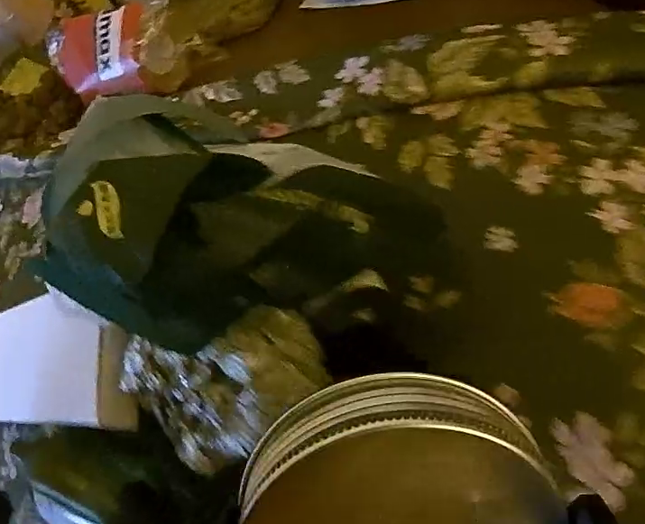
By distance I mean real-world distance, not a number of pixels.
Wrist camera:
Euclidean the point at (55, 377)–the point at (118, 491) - 5.2 cm.
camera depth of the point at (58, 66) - 30.0 cm.
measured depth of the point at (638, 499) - 12.3 cm.
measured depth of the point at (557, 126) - 19.4 cm.
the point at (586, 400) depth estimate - 14.3 cm.
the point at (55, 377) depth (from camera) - 18.0 cm.
